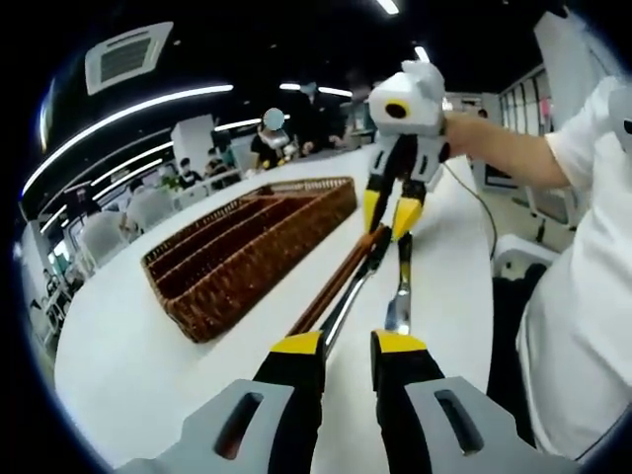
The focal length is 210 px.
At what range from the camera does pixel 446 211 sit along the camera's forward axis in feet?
0.959

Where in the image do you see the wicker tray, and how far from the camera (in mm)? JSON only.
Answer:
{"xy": [247, 247], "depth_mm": 184}

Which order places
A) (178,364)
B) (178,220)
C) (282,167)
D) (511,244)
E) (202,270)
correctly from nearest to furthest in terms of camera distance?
(178,364) → (202,270) → (511,244) → (178,220) → (282,167)

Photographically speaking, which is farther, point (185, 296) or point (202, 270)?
point (202, 270)

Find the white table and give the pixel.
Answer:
(138, 355)

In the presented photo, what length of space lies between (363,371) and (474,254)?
0.167 meters

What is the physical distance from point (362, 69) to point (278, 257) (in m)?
2.006

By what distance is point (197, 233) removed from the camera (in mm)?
275

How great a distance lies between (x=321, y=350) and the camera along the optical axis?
0.094m

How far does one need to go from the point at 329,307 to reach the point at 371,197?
0.124m

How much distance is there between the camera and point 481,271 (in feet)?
0.553

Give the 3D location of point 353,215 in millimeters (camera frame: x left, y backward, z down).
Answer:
(-22, -334, -46)

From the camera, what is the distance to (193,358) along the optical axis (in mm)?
129

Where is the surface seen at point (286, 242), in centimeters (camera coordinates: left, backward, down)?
(5.9, -22.9, -0.2)

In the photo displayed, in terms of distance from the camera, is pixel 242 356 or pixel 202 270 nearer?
pixel 242 356

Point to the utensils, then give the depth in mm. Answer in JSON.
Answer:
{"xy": [355, 281], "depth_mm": 194}

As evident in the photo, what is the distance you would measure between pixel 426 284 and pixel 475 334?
0.215 feet

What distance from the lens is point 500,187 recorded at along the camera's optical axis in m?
1.988

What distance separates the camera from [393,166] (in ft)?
0.746

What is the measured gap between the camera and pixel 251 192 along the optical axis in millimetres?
442
